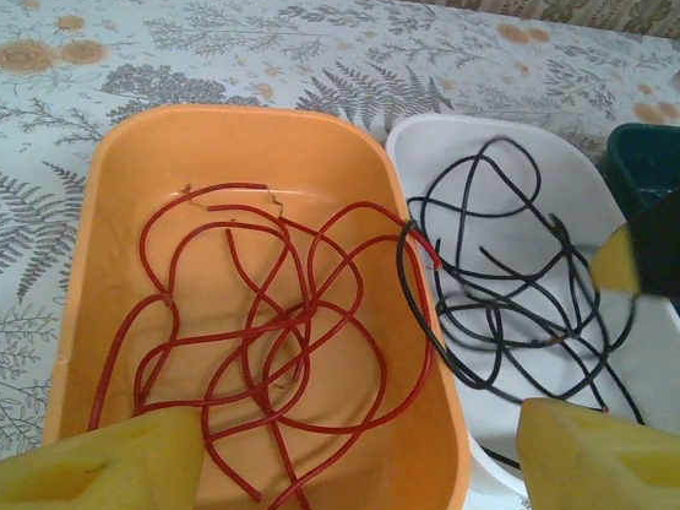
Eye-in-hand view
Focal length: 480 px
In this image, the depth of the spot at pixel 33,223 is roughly 286 mm.
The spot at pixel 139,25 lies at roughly 409 mm from the camera.
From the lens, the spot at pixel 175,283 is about 280 mm away.
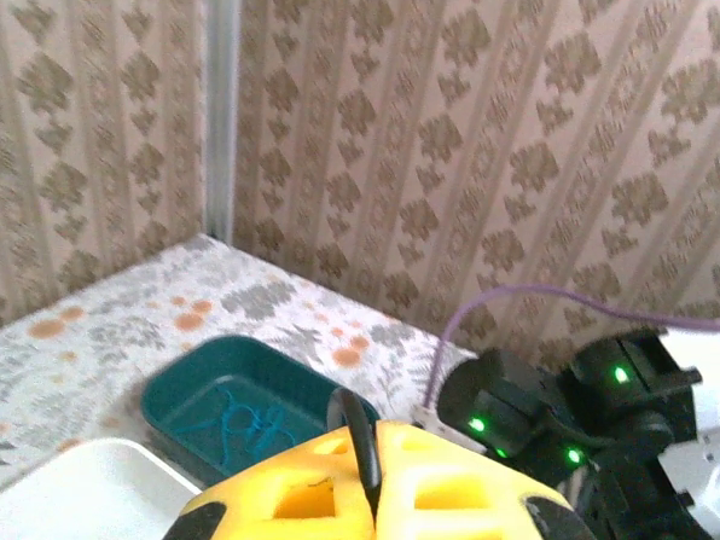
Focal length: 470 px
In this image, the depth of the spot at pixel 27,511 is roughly 398 mm.
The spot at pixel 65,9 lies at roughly 568 mm from the camera.
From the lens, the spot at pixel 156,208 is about 814 mm away.
